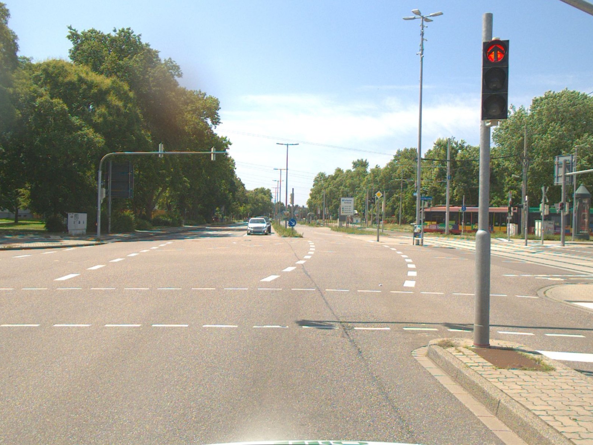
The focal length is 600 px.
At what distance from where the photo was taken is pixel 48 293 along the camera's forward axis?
1158cm

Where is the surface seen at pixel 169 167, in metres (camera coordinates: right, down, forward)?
(-12.50, -5.13, 58.59)

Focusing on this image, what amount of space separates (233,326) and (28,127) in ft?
143

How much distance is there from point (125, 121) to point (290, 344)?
40.0 meters

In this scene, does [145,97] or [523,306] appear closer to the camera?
[523,306]

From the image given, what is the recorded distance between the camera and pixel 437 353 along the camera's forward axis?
22.1 ft

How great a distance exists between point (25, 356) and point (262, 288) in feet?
21.4

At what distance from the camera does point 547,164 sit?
261 ft

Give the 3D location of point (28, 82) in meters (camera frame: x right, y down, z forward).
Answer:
(-17.43, -8.68, 38.69)

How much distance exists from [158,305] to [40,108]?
32149 millimetres

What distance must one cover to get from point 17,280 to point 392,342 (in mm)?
10229

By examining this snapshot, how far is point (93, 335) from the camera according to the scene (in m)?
7.62

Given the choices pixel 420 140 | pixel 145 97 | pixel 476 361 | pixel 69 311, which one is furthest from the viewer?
pixel 145 97

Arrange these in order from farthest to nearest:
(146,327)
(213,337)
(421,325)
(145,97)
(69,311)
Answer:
(145,97) → (69,311) → (421,325) → (146,327) → (213,337)

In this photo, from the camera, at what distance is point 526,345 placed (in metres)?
6.75

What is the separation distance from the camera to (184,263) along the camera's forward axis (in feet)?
63.2

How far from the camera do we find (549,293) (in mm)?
13787

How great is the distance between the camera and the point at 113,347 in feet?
22.5

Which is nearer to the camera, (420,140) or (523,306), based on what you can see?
(523,306)

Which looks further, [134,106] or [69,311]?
[134,106]

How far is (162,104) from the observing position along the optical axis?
48112mm

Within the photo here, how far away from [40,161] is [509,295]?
1362 inches

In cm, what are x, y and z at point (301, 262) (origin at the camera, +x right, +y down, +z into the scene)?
(19, 130, 2035)
